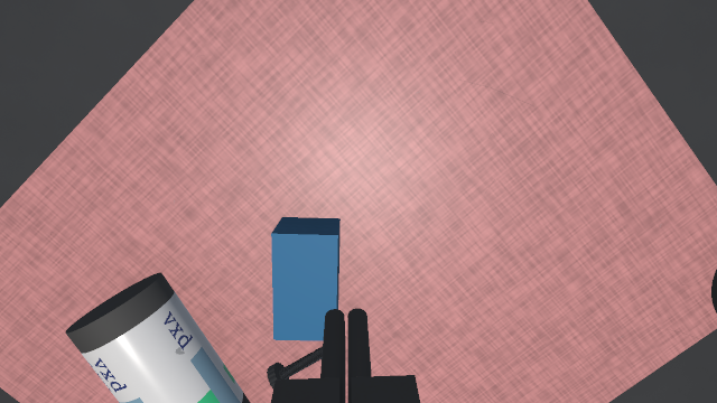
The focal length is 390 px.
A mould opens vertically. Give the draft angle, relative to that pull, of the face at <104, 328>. 75°
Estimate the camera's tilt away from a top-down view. 14°
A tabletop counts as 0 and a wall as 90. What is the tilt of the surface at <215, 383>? 76°
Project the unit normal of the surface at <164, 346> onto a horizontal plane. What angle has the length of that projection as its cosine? 39°
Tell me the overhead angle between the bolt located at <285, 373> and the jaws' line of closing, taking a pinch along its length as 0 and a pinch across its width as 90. 31°
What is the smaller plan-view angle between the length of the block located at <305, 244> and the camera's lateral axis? 88°
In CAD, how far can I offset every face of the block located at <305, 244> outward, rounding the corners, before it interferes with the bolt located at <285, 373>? 2.0 centimeters
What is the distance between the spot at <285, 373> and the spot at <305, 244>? 11.2 centimeters
